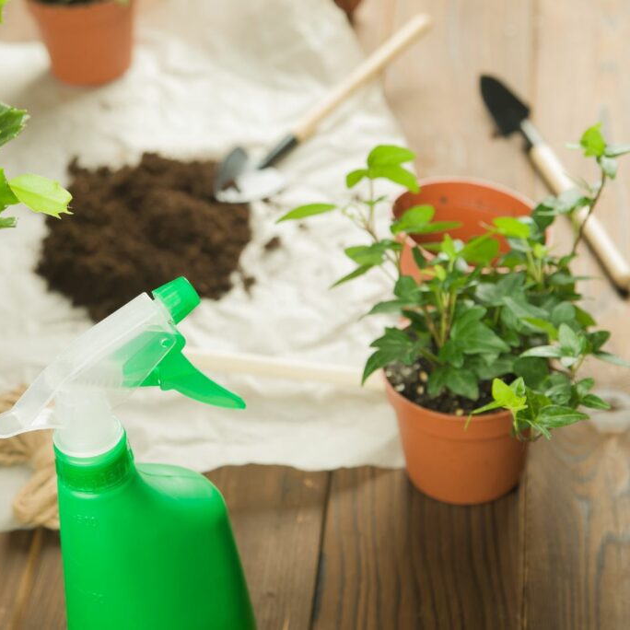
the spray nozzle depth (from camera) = 76.1 centimetres
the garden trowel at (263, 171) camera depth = 120.3 centimetres
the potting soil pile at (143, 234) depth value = 113.3 centimetres
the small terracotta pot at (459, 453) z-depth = 93.1 centimetres
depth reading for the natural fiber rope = 100.3 centimetres
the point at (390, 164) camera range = 89.0 centimetres
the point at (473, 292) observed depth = 91.5 centimetres
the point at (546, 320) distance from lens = 89.5 centimetres
